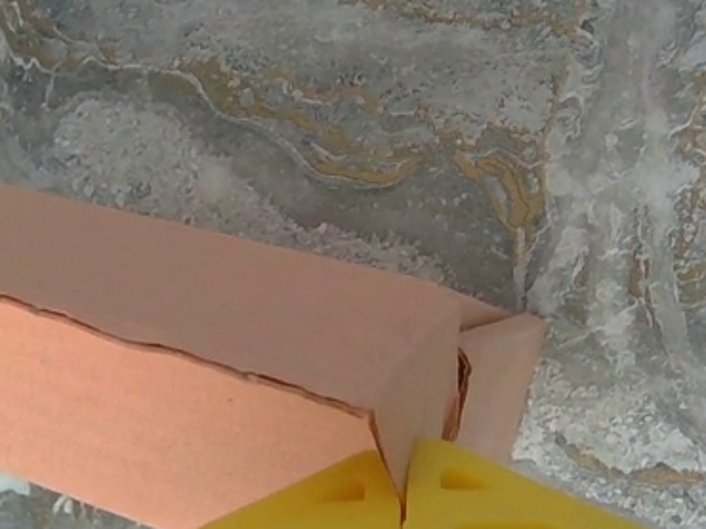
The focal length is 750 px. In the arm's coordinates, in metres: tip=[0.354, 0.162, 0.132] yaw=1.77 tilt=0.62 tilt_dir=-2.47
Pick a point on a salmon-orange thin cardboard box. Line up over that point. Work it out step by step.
Salmon-orange thin cardboard box: pixel (155, 369)
Spot straight below the gripper: (534, 373)
Gap right in the picture ~ -0.034 m
Gap up in the picture ~ 0.014 m
Picture right, in the arm's axes = (cos(yaw), sin(yaw)) = (cos(1.77), sin(1.77)) = (-0.198, 0.980)
Picture up, in the arm's axes = (-sin(yaw), cos(yaw)) = (-0.980, -0.198)
Move = gap right * picture right + gap up * picture up = -0.034 * (-0.198, 0.980) + 0.014 * (-0.980, -0.198) = (-0.007, -0.036) m
Target = tip + move = (0.354, 0.162) + (-0.007, -0.036) = (0.347, 0.126) m
Distance to move = sqrt((-0.007)**2 + (-0.036)**2) = 0.037 m
Lined up already (within 0.02 m)? 0.037 >= 0.02, so no
